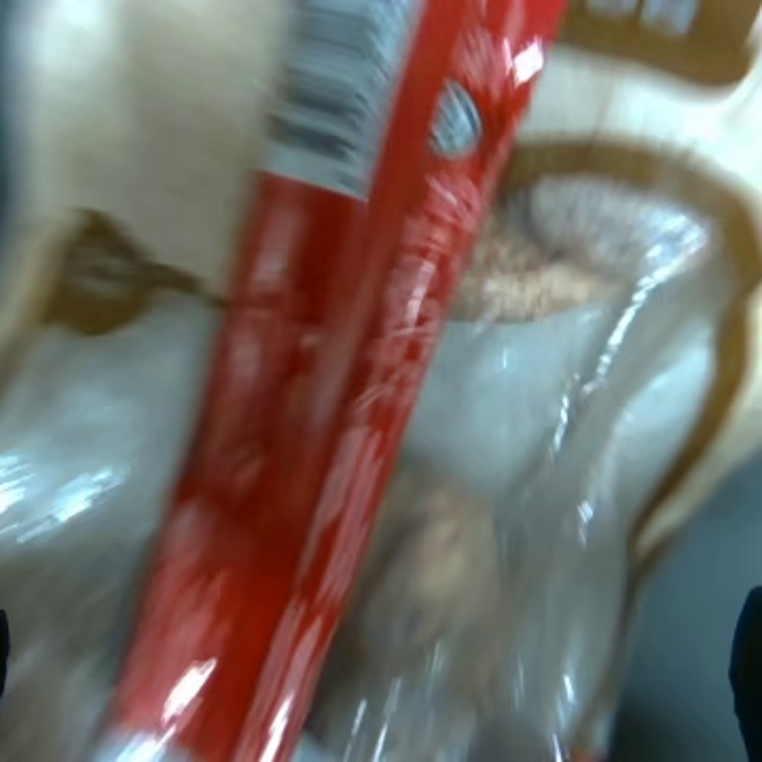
Seen from my wrist camera, is the red stick packet at 409,70 above or below my line, and how far?
1: up by 70 millimeters
2: down by 70 millimeters
1: up by 70 millimeters
Project the fingertip-to-red stick packet at 409,70 vector onto the approach axis: how long is it?
1: 21 millimeters
2: 36 millimeters
1: 21 millimeters
Where does the red stick packet at 409,70 sit laterally compared with the fingertips? Use millimeters.
Right by 7 millimeters
